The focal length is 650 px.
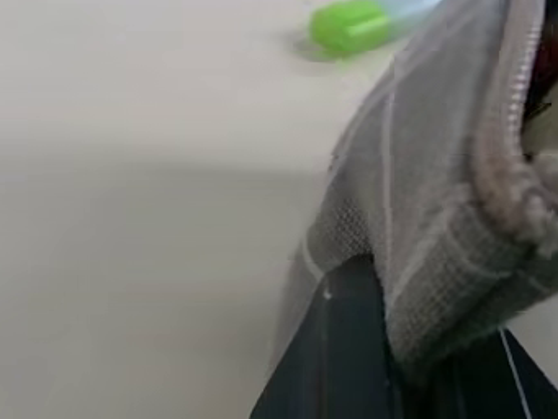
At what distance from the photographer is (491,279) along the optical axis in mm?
59

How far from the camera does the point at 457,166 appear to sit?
63 mm

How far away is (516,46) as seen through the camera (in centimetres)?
7.1

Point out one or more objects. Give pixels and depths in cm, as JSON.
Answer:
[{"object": "light green marker", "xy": [375, 13], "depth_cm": 30.0}]

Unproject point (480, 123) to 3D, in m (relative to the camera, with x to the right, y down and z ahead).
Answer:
(0.020, -0.009, 0.064)

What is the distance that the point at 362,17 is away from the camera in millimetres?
296

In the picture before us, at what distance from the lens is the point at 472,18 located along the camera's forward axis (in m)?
0.082

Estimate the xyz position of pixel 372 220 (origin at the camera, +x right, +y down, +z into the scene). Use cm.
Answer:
(1.3, 0.2, 8.8)

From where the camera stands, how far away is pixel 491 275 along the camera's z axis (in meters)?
0.059

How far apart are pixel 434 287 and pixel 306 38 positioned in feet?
0.834

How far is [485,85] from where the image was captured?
0.225 feet

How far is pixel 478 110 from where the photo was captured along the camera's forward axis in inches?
2.60

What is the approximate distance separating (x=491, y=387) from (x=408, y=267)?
0.015 m
